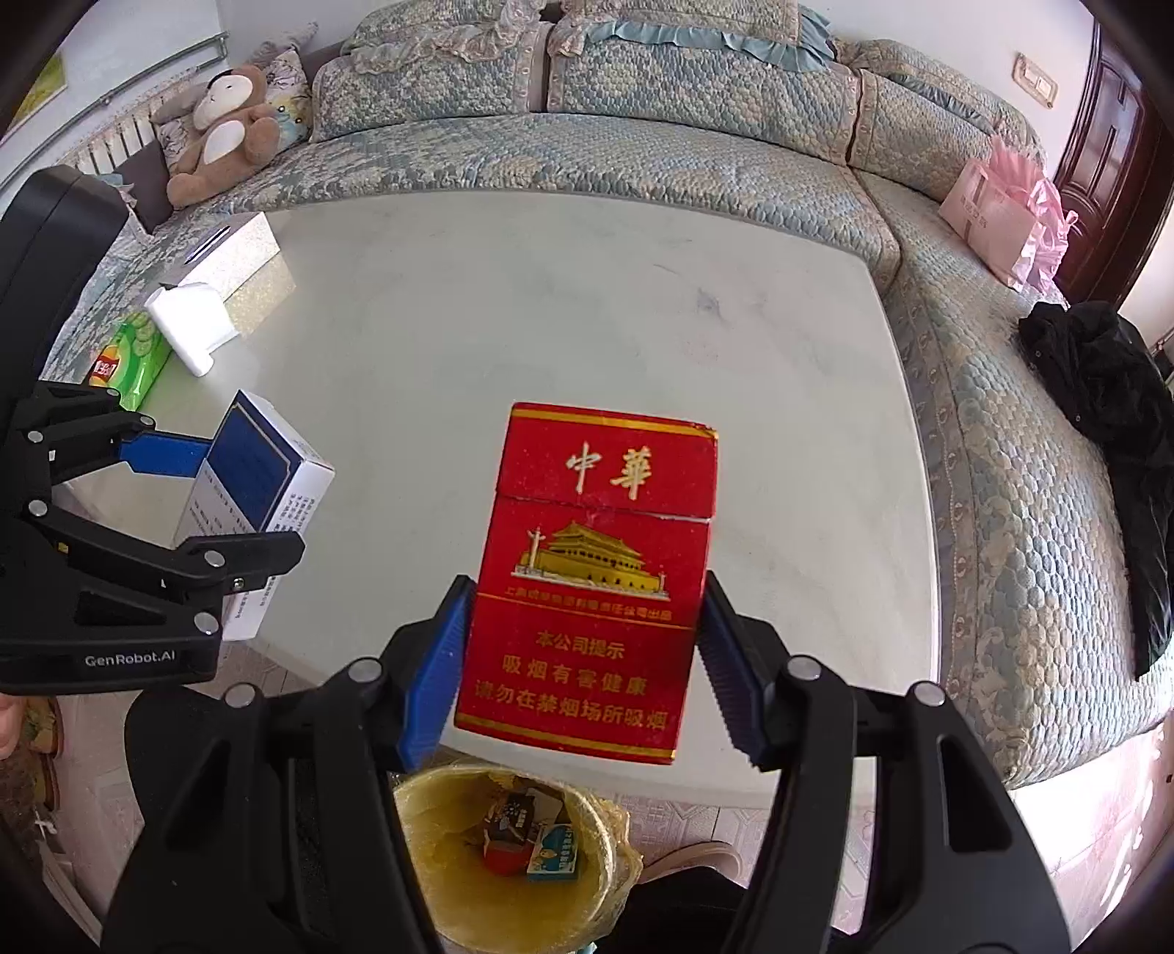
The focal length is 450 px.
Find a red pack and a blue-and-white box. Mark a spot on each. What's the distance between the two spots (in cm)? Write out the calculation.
Red pack: pixel (596, 548), depth ≈ 10.9 cm
Blue-and-white box: pixel (258, 478), depth ≈ 13.4 cm
Gap across the image ≈ 12.4 cm
Depth gap = 13.4 − 10.9 = 2.5 cm
Straight-line distance = √(gap across the image² + depth gap²) = √(12.4² + 2.5²) = 12.6 cm
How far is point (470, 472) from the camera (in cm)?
34.4
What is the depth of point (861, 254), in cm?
73.1
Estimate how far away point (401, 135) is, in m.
1.01
